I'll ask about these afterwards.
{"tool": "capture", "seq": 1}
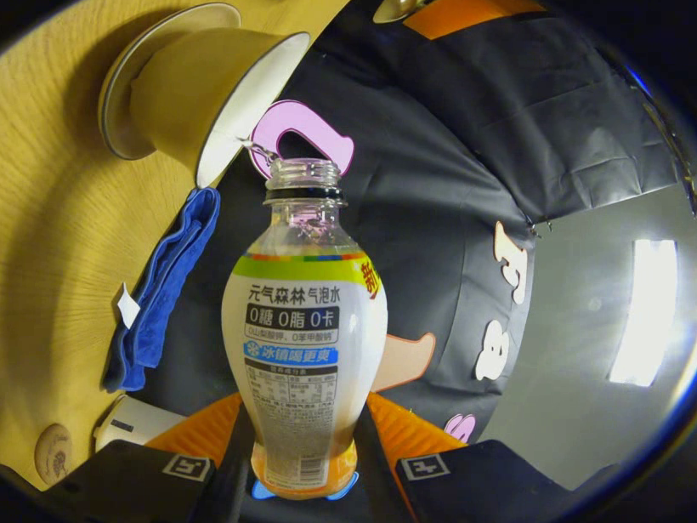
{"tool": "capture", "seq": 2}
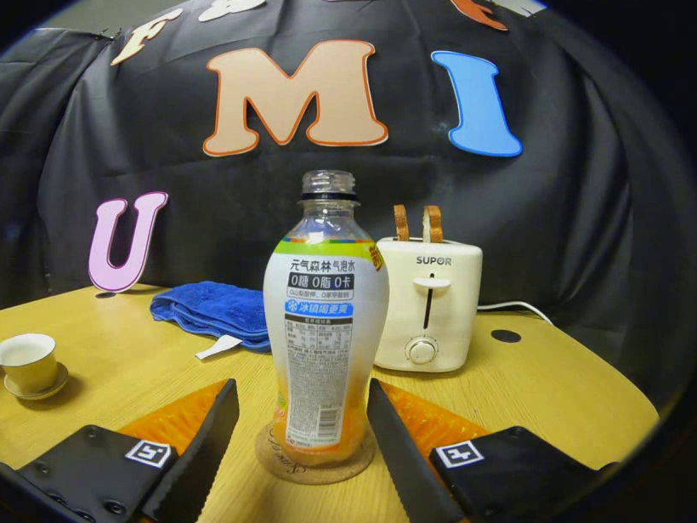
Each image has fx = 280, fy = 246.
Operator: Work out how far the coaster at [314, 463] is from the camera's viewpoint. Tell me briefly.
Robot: About 13.6 centimetres.
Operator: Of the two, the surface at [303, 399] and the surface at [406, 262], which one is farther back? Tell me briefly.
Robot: The surface at [406, 262] is more distant.
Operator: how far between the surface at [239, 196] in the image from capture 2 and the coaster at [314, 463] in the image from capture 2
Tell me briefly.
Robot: Just about 54.9 centimetres.
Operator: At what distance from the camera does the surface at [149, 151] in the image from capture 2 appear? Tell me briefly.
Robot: Roughly 51.0 centimetres.
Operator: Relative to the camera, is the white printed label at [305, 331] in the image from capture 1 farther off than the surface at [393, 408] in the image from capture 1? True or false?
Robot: false
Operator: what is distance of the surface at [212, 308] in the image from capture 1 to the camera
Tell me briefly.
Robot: Approximately 50.4 centimetres.
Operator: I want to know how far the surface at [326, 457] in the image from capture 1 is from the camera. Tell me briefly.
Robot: It's about 9.3 centimetres away.
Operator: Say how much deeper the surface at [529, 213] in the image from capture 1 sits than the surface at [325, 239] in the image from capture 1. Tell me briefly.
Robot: It's 109.6 centimetres farther away.
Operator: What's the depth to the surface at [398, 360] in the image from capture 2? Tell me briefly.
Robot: Close to 29.9 centimetres.
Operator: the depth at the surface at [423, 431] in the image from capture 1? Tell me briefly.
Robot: Somewhere near 8.7 centimetres.
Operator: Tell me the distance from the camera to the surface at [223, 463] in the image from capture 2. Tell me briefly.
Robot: Estimated at 13.7 centimetres.
